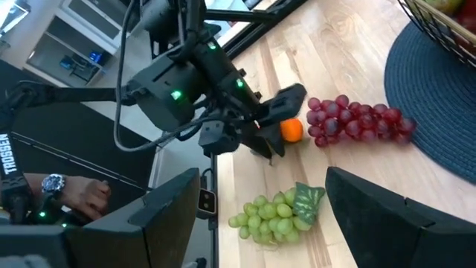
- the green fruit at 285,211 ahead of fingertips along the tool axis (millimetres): 153
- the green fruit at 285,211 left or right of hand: right
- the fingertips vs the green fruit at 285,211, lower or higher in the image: higher
